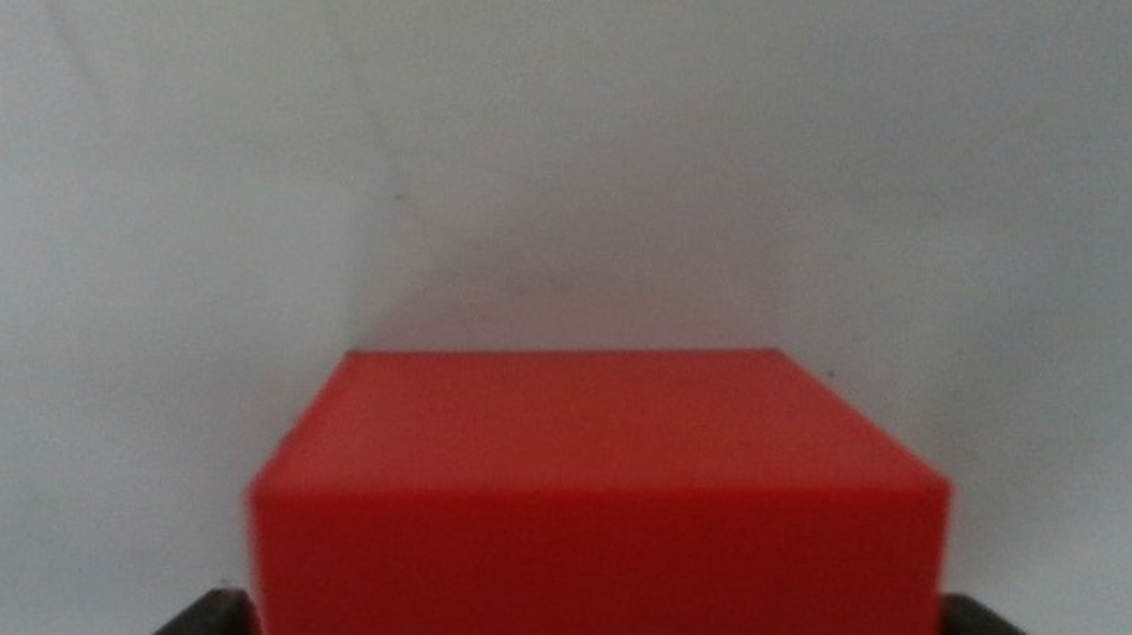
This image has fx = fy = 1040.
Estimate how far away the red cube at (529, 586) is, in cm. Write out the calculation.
Actual size ≈ 5.9 cm
Endpoints: (259, 586), (934, 586)
Size in the image = 934 - 259 = 675 px
Depth = focal length × actual size / size in the image = 1040 × 5.9 / 675 = 9.1 cm
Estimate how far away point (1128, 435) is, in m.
0.13
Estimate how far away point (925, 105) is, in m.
0.12
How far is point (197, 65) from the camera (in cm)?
11.1
